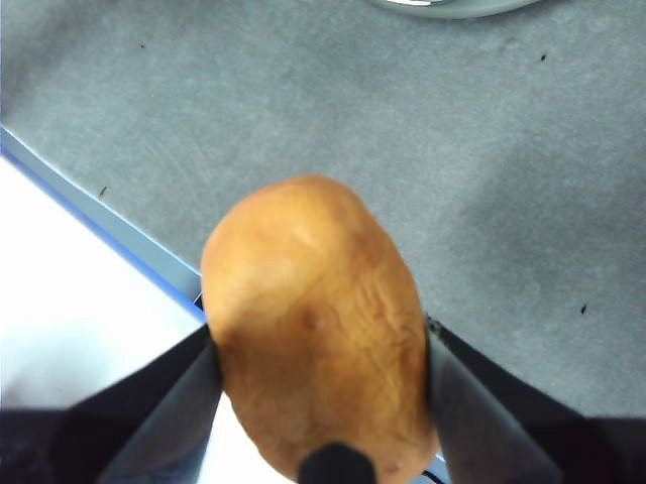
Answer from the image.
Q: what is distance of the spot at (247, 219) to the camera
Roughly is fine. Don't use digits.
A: eleven centimetres
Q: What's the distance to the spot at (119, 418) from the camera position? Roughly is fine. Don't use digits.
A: seven centimetres
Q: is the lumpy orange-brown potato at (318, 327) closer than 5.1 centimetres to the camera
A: no
